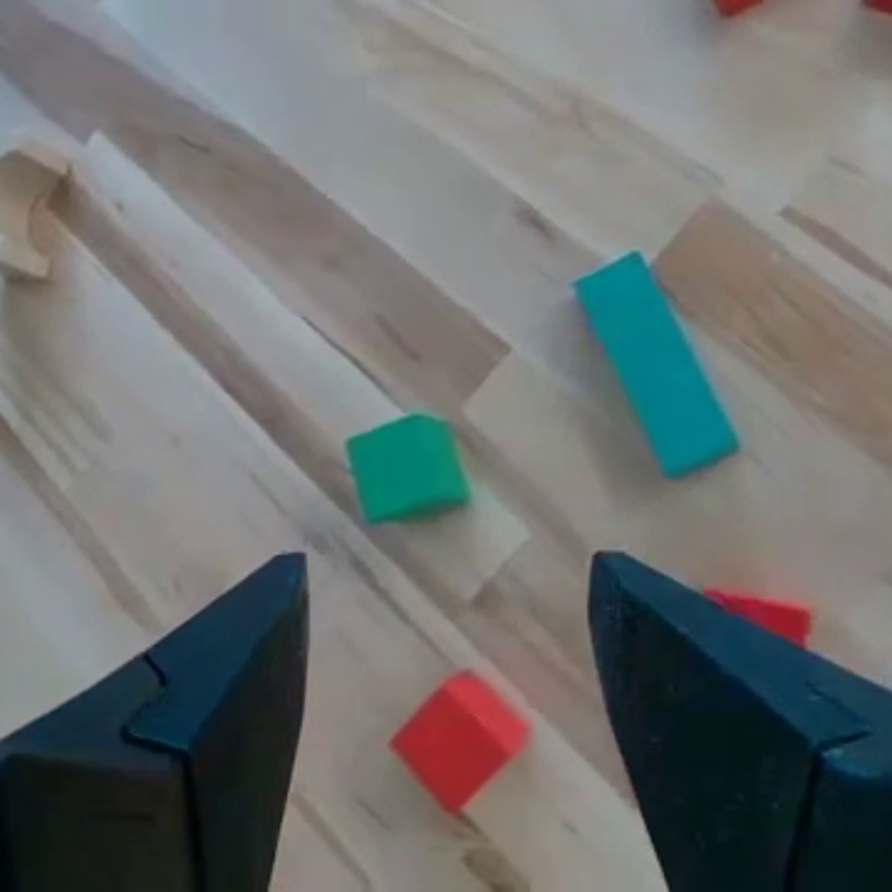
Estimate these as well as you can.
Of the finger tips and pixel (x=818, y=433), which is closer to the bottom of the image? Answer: The finger tips
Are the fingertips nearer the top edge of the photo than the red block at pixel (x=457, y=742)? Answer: Yes
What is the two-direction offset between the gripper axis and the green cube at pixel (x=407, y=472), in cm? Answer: Left 0.2 cm; down 4.8 cm
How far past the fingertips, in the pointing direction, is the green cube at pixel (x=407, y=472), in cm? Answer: Roughly 15.7 cm
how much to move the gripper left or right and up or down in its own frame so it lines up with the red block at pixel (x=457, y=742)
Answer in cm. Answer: Right 1.3 cm; down 12.2 cm
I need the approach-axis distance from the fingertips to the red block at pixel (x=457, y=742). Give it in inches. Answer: Roughly 4.4 in
